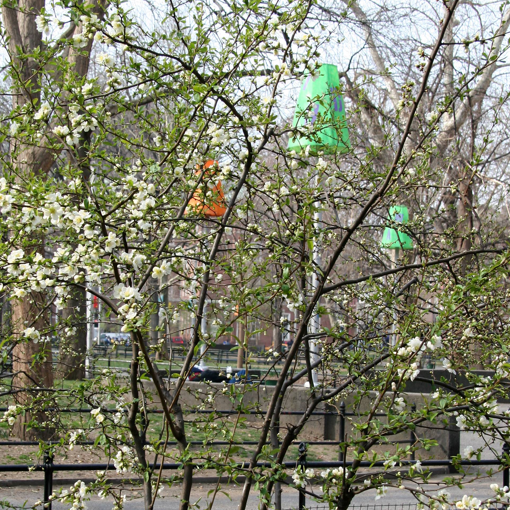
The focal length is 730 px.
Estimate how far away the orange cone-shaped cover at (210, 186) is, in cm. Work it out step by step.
Endpoints: (209, 159), (209, 218)
Physical span ≈ 26.3 cm
Apparent span = 218 - 159 = 59 px
Depth = focal length × physical span / apparent span = 730 × 26.3 / 59 = 325.4 cm
